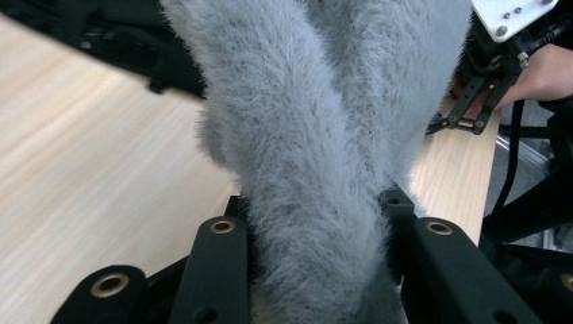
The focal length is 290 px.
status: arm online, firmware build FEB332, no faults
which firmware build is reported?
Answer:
FEB332
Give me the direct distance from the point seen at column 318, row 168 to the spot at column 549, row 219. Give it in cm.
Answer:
Approximately 54.6 centimeters.
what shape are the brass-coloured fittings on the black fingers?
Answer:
round, ring-like
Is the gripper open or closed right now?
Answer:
It's partly open, with the fingers held apart by soft material between them.
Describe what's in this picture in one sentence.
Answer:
A fuzzy grey item hangs between black gripper fingers above a light wood-grain surface, with other black hardware and part of a person's hand near the edges.
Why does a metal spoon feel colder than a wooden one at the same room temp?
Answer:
Metal conducts heat away from your hand faster than wood does.
